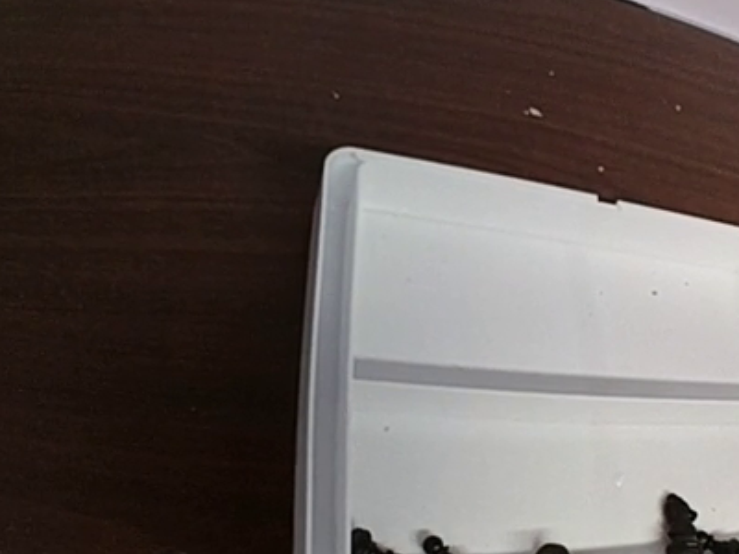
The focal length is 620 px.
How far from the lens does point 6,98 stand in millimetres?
296

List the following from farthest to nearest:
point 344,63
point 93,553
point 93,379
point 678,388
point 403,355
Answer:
1. point 344,63
2. point 678,388
3. point 403,355
4. point 93,379
5. point 93,553

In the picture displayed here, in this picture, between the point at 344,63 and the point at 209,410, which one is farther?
the point at 344,63

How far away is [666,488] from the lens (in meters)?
0.261

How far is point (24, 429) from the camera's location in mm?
222

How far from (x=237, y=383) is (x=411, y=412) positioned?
73 mm

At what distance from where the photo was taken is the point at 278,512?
22.9 centimetres

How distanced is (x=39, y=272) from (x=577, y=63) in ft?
1.212

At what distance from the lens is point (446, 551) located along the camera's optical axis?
0.225 meters

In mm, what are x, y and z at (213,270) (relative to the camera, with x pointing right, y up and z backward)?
(-70, 3, -274)

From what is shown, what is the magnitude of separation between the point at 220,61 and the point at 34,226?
142mm

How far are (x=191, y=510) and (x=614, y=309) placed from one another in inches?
8.91

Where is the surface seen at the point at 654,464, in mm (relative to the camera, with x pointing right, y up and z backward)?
(135, -91, -266)

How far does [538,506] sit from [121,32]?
0.342 m

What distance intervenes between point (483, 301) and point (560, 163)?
120mm

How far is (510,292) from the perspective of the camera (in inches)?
11.72

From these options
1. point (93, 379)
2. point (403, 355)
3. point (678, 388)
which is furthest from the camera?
point (678, 388)

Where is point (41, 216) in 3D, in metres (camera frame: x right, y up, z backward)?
(-0.157, 0.028, -0.268)

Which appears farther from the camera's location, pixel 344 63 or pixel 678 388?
pixel 344 63

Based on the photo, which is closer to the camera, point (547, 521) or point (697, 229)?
point (547, 521)

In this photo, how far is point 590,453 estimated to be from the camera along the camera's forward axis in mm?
263

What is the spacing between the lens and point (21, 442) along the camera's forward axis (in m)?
0.219

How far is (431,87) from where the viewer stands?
36.4 cm
